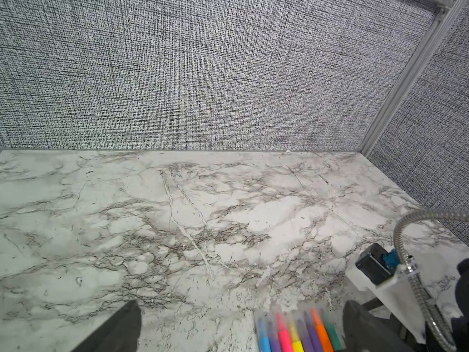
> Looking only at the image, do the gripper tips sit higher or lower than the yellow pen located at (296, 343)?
Higher.
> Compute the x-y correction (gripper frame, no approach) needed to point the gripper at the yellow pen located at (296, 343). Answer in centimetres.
8.2 centimetres right, 23.4 centimetres down.
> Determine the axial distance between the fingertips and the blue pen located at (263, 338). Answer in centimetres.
Approx. 11.9 centimetres.
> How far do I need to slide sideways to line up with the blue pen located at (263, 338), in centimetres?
3.4 centimetres right.
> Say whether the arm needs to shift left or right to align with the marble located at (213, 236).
Left.
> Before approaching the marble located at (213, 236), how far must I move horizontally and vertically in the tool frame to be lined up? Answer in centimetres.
5.3 centimetres left, 17.8 centimetres down.
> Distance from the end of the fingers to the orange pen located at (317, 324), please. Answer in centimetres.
Approx. 31.1 centimetres.
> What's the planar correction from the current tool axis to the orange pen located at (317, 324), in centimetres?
12.5 centimetres right, 24.4 centimetres down.
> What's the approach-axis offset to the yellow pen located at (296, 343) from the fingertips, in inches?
Approx. 4.6 inches.
